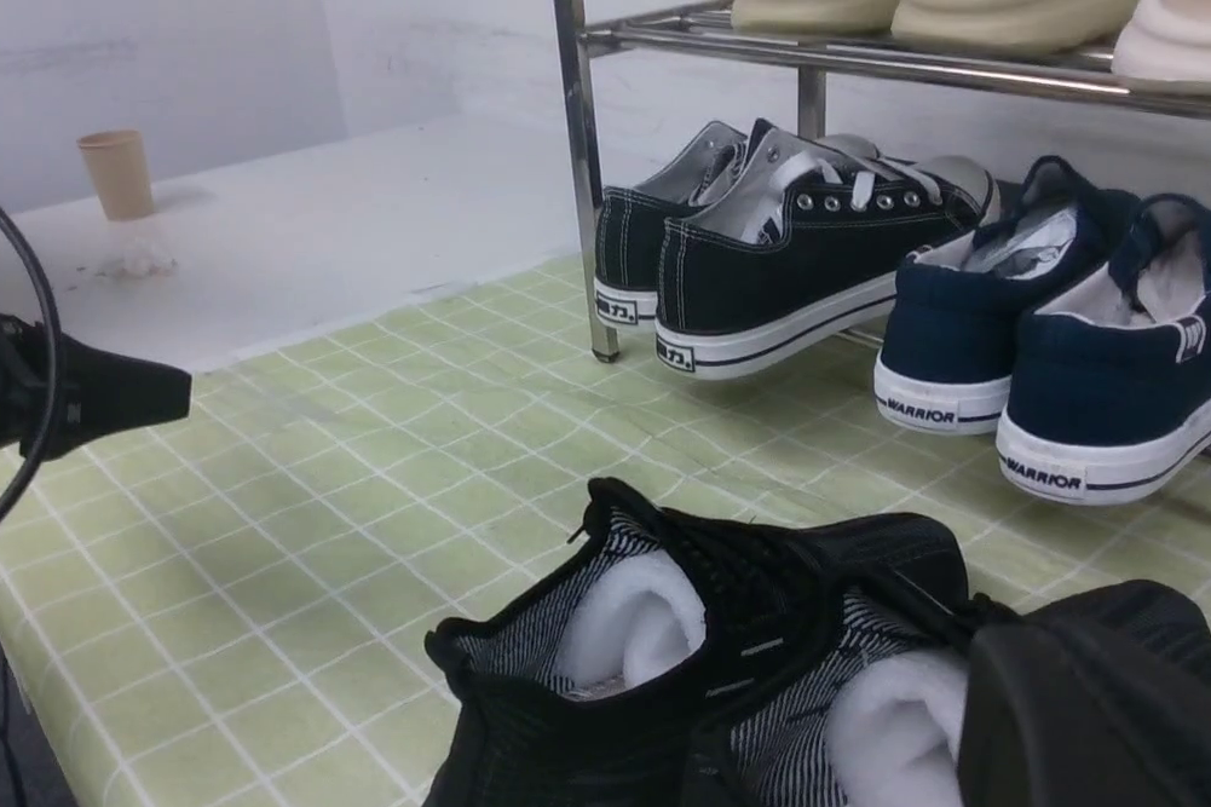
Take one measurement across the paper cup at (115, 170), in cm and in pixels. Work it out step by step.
Actual size ≈ 10.5 cm
Opposite edges: (107, 132), (127, 220)
Size in the image = √((127 − 107)² + (220 − 132)²) = 90 px
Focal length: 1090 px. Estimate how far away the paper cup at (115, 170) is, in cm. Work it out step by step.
Distance = focal length × actual size / size in the image = 1090 × 10.5 / 90 = 127.2 cm
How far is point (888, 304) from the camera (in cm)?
62.9
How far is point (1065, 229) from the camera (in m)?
0.52
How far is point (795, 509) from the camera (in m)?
0.59
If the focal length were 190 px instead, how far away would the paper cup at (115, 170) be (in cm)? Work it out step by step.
Distance = focal length × actual size / size in the image = 190 × 10.5 / 90 = 22.2 cm
